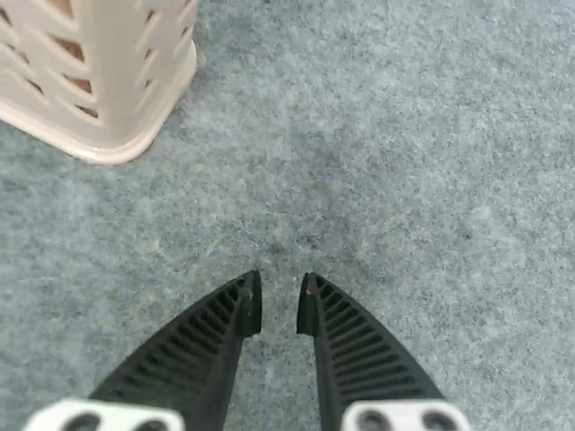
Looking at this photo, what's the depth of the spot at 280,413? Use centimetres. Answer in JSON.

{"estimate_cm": 15.0}

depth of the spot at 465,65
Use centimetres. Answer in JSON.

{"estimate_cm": 23.4}

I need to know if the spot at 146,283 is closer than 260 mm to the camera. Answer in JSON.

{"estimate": true}

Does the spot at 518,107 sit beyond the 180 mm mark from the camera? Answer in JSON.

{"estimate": true}

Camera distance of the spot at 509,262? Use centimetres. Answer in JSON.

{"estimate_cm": 20.5}

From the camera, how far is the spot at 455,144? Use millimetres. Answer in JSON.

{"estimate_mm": 215}

